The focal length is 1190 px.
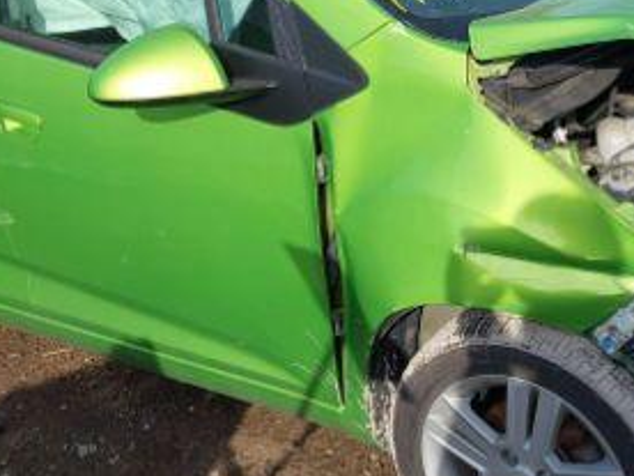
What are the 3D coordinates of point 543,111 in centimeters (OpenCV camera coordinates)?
(48, -27, 249)

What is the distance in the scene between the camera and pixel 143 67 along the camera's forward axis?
2.56m

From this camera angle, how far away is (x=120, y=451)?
11.7 feet

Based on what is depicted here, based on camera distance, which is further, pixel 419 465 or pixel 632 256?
pixel 419 465

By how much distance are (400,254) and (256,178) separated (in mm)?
403

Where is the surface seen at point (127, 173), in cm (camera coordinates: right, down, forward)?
(-46, -16, 299)

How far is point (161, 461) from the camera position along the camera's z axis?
3488 mm

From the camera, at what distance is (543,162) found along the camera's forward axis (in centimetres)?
237

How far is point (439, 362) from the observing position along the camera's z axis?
258cm

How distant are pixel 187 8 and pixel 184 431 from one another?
51.9 inches

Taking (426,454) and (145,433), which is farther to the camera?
(145,433)

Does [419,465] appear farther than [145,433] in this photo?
No

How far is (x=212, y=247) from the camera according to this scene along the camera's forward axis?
2908 mm

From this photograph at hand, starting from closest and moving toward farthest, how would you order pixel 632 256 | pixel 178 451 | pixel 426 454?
1. pixel 632 256
2. pixel 426 454
3. pixel 178 451

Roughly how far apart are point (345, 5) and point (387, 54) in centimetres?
15

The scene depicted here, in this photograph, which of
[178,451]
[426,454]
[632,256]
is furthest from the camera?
[178,451]

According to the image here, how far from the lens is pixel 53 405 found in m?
3.90

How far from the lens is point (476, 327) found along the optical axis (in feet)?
8.27

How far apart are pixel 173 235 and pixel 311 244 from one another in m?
0.42

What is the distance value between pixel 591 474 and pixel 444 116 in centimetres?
81

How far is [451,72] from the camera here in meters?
2.47

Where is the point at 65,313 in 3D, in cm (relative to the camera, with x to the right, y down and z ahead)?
(-69, 21, 344)

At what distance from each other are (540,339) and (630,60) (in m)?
0.64
